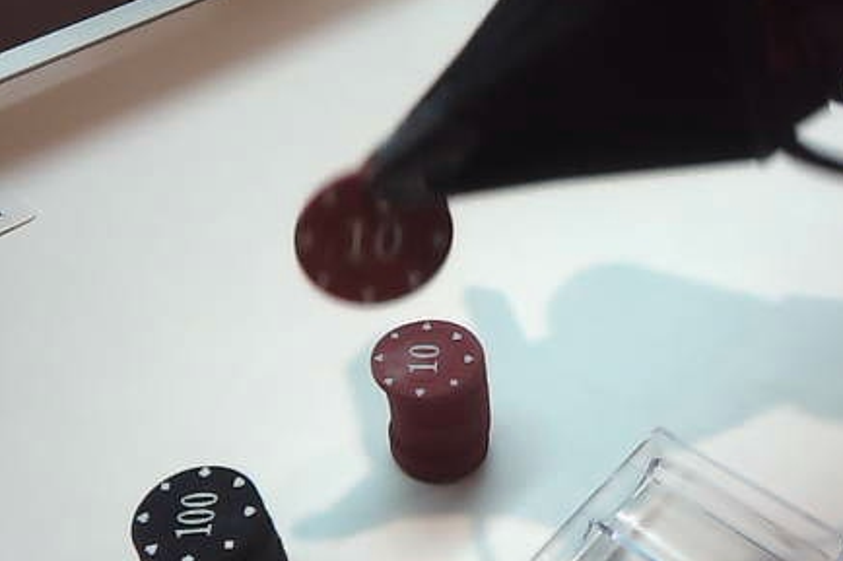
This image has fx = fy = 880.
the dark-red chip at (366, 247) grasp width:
26 mm
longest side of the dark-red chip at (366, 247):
37 mm
